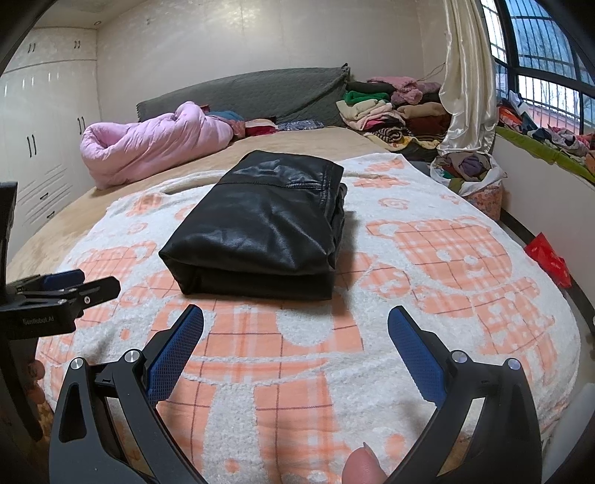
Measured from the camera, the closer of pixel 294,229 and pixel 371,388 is pixel 371,388.
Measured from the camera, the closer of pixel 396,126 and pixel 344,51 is pixel 396,126.
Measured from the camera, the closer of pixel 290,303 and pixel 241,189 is pixel 290,303.
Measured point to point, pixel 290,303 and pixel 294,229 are 0.085 m apart.
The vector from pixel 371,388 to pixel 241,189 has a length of 0.287 m.
